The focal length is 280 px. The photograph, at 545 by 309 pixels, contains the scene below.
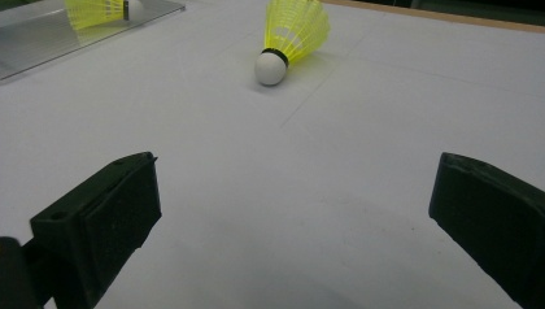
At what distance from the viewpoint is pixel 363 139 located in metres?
0.20

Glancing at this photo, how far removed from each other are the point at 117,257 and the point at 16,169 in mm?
172

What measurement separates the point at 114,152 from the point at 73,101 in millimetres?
88

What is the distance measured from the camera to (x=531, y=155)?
183mm

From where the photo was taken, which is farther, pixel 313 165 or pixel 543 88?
pixel 543 88

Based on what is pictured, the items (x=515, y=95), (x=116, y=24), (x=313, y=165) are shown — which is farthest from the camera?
(x=116, y=24)

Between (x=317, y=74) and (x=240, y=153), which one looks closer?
(x=240, y=153)

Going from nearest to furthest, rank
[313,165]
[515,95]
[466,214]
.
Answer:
[466,214], [313,165], [515,95]

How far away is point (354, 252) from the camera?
137 mm

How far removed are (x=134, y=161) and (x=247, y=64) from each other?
221 millimetres

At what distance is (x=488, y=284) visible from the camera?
125 millimetres

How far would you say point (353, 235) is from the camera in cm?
14.3

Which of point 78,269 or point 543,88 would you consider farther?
point 543,88

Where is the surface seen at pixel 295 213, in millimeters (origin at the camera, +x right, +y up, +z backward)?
(12, -32, -153)

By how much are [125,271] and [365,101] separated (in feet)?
0.65

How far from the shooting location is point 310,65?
273 mm

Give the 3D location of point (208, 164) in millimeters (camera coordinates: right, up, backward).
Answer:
(-41, -6, -180)

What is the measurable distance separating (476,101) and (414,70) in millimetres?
61

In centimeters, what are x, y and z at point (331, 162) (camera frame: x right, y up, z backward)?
(3.7, -0.5, -18.0)

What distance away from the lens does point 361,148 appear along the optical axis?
189mm

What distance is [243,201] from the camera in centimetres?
15.9

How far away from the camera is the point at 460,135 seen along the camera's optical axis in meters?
0.20

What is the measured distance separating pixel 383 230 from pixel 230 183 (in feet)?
0.29
